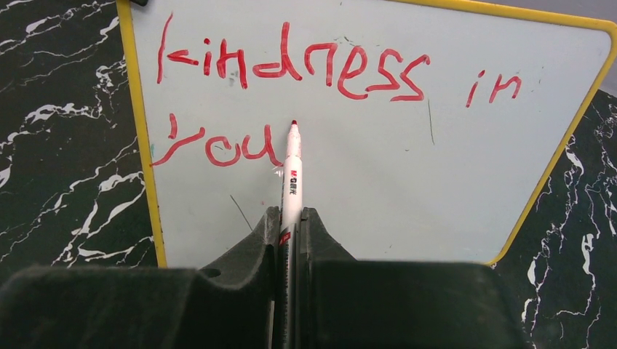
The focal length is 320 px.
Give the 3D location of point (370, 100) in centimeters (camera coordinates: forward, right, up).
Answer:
(19.0, 3.7, 4.7)

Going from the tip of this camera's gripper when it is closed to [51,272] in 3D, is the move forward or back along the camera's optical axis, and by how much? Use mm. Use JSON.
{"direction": "back", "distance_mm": 116}

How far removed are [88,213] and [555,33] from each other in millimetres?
373

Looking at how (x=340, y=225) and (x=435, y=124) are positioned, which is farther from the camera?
(x=340, y=225)

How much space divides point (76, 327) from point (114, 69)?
0.392 meters

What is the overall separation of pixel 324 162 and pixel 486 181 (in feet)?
0.426

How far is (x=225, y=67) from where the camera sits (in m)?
0.167

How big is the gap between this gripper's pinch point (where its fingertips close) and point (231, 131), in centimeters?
6.9

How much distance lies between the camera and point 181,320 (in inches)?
1.24

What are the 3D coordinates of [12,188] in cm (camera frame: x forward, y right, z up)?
(27.2, -25.9, -0.9)

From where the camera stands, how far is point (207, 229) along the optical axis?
217 millimetres

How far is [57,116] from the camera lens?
30.9 centimetres

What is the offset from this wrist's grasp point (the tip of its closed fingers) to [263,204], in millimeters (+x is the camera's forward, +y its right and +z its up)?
(66, -23, -1)

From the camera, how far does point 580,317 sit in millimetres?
312

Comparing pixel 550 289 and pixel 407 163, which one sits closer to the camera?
pixel 407 163

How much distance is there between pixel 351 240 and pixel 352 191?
0.045 m

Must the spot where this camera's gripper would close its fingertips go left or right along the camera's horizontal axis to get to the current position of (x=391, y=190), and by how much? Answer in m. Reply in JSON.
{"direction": "right", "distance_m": 0.068}

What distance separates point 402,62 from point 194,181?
0.144 m

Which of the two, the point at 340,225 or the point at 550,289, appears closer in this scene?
the point at 340,225

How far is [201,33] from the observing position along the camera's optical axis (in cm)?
15.7

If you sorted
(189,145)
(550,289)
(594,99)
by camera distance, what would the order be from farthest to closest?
1. (594,99)
2. (550,289)
3. (189,145)

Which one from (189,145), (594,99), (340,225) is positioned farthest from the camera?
(594,99)

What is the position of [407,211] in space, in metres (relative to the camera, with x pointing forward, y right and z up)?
(0.241, 0.075, -0.025)

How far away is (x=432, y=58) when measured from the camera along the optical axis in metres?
0.184

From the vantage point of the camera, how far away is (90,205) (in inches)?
10.95

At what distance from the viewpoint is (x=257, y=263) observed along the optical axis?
0.267 feet

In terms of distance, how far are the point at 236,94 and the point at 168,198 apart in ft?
0.265
